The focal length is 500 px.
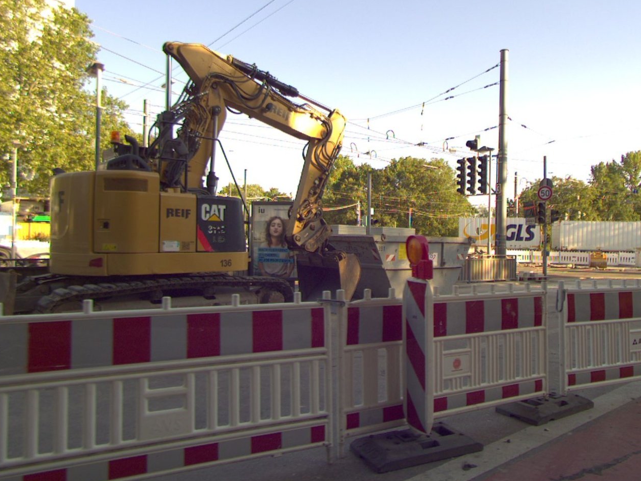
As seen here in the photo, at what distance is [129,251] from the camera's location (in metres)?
6.84

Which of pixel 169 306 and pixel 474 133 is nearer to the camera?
pixel 169 306

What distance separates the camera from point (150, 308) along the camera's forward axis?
712 cm

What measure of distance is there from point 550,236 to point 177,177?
44.8 meters

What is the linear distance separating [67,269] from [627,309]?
7414 millimetres

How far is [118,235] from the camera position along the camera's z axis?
684 centimetres

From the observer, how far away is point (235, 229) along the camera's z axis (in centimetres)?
783

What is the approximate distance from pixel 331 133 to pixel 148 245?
4719 mm

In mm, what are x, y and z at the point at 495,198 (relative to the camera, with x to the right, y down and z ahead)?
(6469, -1512, 18147)

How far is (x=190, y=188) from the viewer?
7.35 meters

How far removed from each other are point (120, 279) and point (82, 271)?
2.50 ft

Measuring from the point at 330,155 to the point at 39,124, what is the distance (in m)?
30.0

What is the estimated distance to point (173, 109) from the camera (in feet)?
27.4

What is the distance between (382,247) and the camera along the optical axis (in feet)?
35.5

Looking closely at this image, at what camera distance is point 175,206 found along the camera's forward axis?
7154mm

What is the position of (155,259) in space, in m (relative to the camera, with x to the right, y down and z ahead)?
(-2.27, 0.25, 7.04)

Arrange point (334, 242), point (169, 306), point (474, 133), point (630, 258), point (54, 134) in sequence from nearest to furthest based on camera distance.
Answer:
1. point (169, 306)
2. point (334, 242)
3. point (474, 133)
4. point (54, 134)
5. point (630, 258)

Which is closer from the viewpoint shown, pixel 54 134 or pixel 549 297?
pixel 549 297

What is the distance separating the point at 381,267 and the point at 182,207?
5.03 metres

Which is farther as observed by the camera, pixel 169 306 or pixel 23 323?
pixel 23 323

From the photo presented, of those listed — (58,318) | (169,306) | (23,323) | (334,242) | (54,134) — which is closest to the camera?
(58,318)

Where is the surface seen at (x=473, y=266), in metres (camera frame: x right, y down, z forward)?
(5.18, 0.84, 16.65)

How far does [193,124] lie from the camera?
8.01 meters
